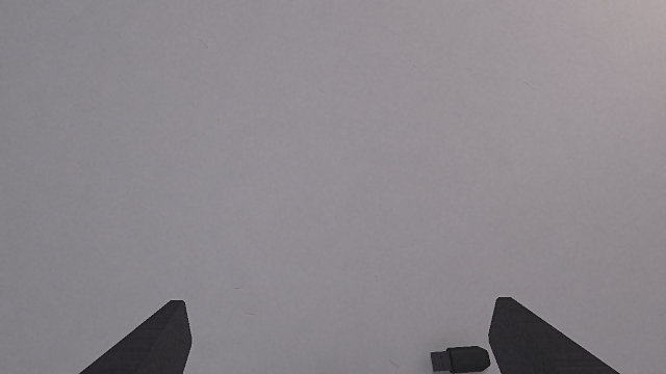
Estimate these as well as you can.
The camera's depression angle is 62 degrees.
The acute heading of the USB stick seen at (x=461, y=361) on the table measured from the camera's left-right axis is 4 degrees.
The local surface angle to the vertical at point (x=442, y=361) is 90 degrees.
